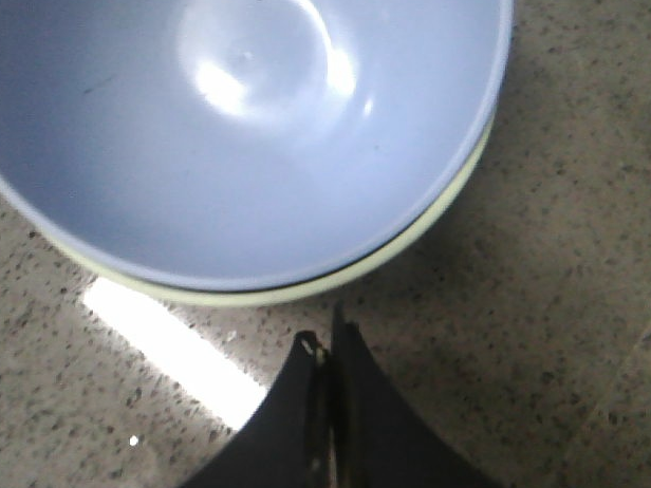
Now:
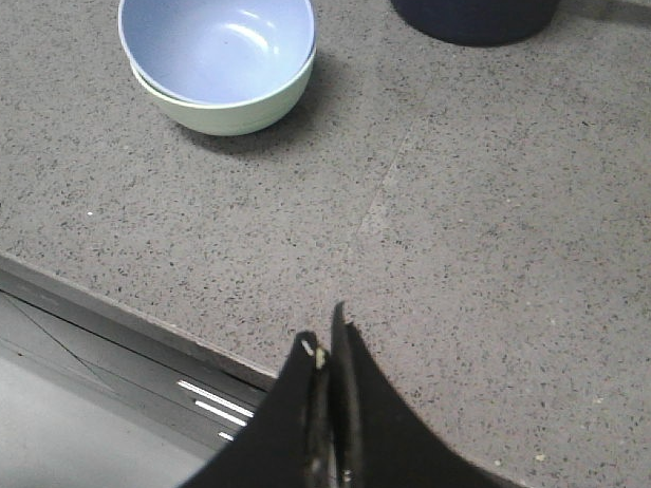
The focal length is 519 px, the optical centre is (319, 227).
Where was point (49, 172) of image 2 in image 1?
out of view
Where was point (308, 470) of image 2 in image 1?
on the gripper
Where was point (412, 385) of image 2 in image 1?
out of view
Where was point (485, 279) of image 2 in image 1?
out of view
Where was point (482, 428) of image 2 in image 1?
out of view
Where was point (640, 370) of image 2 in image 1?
out of view
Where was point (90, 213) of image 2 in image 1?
out of view
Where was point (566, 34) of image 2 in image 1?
out of view
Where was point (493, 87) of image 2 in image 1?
out of view
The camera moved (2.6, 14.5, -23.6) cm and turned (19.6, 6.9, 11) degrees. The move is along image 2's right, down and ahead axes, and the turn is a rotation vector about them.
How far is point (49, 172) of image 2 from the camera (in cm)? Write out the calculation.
Match in image 1: out of view, so can't triangulate
Estimated depth ≈ 38.6 cm
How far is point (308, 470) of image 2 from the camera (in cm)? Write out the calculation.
Match in image 1: it moves with the camera, so can't triangulate
Estimated depth ≈ 6.6 cm
